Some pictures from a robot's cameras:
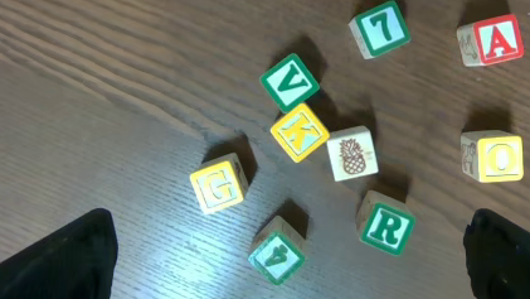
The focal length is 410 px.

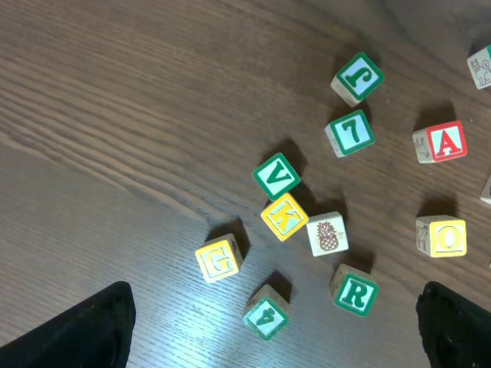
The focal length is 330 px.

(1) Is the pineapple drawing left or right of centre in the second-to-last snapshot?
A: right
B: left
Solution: A
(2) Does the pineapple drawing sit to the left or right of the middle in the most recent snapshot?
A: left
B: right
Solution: B
